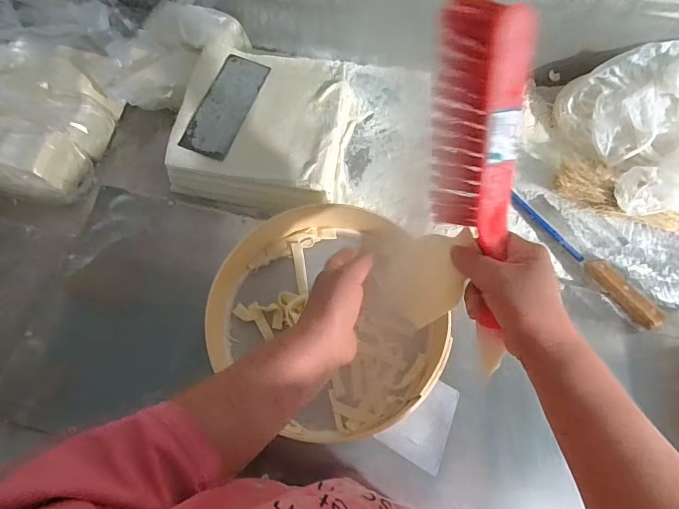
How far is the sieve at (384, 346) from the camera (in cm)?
50.0
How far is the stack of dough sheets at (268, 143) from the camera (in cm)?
64.3
